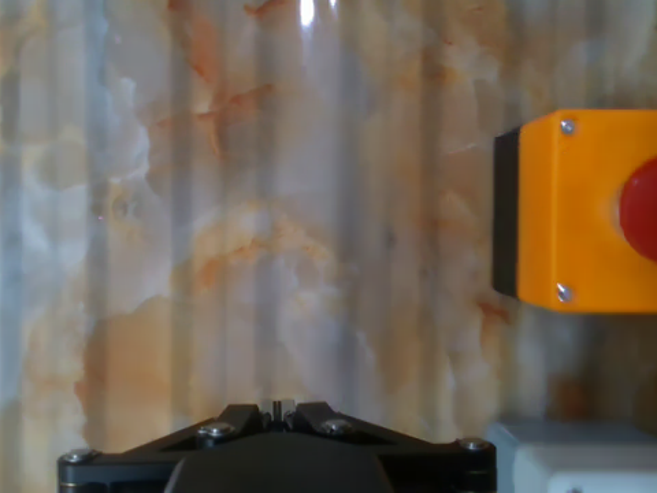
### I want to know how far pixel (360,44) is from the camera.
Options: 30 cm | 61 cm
30 cm

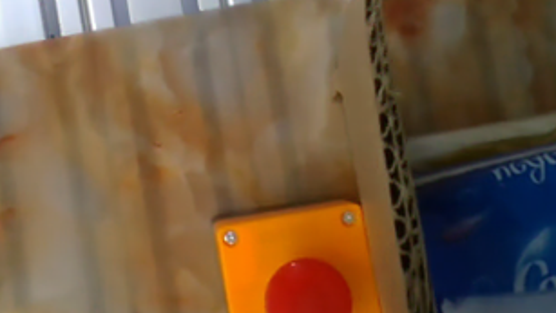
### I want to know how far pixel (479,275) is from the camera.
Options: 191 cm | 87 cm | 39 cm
39 cm

